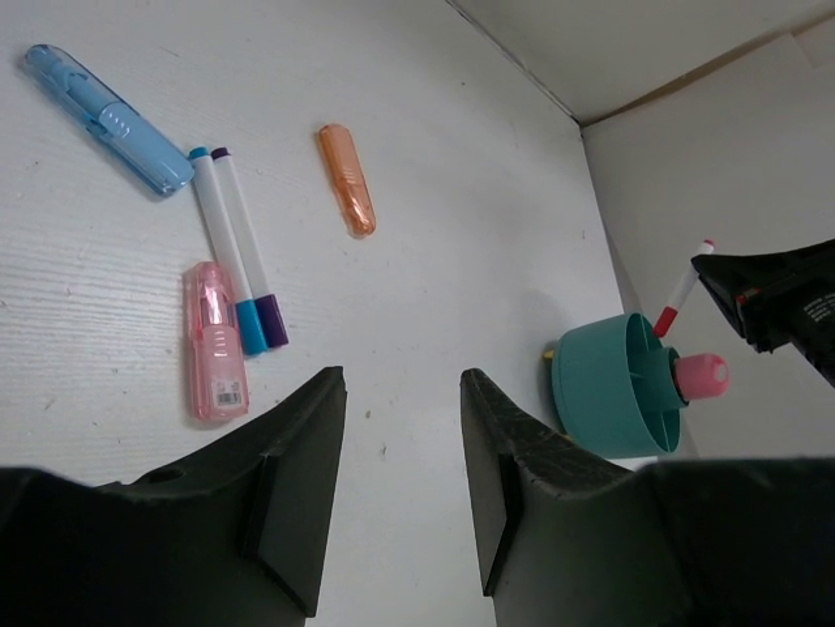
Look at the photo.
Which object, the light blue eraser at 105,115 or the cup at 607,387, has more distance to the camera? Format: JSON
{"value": "cup"}
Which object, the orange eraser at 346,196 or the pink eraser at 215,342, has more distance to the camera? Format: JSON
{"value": "orange eraser"}
